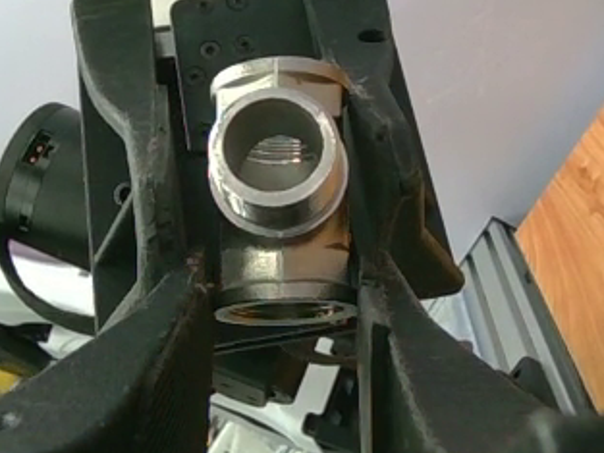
**Compare the depth of the point at column 437, row 83 and the point at column 384, row 58. Which is farther?**
point at column 437, row 83

**Compare the depth of the point at column 549, row 10 and the point at column 174, row 35. Which is farther?**
point at column 549, row 10

**Compare the depth of the point at column 157, row 280 and the point at column 213, row 43. Which is farther?**
point at column 213, row 43

**I'd like to know the distance between the point at column 437, row 83 and the point at column 174, row 35. Give it in inches. Leave out the unit.**
21.0

